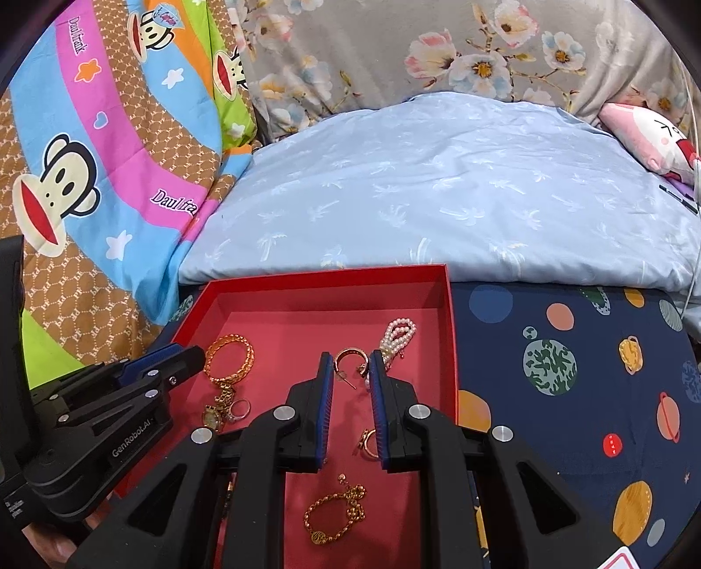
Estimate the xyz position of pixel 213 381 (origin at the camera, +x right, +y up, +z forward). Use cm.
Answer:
(-13.1, -8.3, 22.4)

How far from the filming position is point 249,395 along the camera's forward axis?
21.2 centimetres

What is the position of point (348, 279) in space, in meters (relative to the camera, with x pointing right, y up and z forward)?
(-0.003, 0.013, 0.231)

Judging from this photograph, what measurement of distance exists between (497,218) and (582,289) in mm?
122

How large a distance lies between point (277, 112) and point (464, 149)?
0.762 metres

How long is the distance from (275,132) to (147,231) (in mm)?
724

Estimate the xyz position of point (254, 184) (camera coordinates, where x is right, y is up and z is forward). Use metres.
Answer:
(-0.203, 0.230, 0.505)

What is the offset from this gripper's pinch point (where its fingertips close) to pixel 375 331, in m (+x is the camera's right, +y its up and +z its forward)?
(0.019, 0.005, 0.102)

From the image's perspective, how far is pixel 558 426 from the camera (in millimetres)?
132

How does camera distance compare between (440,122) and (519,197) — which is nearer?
(519,197)

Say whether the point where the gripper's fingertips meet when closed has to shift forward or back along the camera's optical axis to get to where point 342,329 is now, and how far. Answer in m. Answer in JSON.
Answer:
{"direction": "forward", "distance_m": 0.112}

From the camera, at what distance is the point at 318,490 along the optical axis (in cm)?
14.6

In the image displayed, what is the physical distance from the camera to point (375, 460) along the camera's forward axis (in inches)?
6.14

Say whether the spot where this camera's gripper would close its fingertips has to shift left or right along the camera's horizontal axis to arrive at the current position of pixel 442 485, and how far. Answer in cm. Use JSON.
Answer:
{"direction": "right", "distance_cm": 1.9}

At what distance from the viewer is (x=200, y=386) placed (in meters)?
0.228

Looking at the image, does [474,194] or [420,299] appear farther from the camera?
[474,194]

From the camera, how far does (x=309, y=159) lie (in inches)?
21.26

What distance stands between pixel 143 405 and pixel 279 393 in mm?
138

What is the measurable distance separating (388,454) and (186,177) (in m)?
0.588

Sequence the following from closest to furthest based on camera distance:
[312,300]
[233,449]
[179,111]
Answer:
[233,449] < [312,300] < [179,111]

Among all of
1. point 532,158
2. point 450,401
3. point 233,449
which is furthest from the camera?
point 532,158

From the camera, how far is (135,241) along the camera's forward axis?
0.342 m

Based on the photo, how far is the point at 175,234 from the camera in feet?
1.195

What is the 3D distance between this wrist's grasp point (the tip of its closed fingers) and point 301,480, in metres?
0.102

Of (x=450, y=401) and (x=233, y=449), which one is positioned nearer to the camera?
(x=233, y=449)

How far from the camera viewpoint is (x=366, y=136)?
2.007ft

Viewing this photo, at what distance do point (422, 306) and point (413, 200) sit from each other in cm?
15.2
